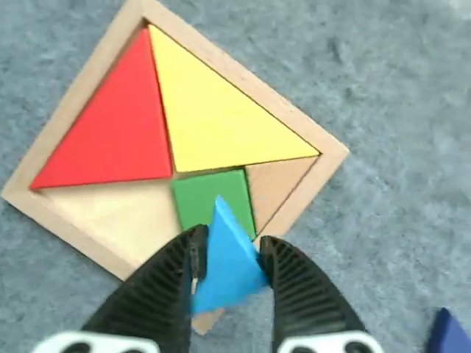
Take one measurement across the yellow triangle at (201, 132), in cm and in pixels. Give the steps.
Real size ≈ 4.7 cm
Endpoints: (174, 168), (236, 87)
Size in the image = √((236 - 174)² + (168 - 87)²) = 102 px
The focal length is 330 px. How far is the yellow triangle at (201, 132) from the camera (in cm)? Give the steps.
Distance = focal length × real size / size in the image = 330 × 4.7 / 102 = 15.2 cm
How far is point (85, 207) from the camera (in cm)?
16.6
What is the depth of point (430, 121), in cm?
16.5
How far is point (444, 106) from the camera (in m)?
0.164
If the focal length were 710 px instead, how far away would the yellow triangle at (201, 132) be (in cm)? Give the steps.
Distance = focal length × real size / size in the image = 710 × 4.7 / 102 = 32.7 cm
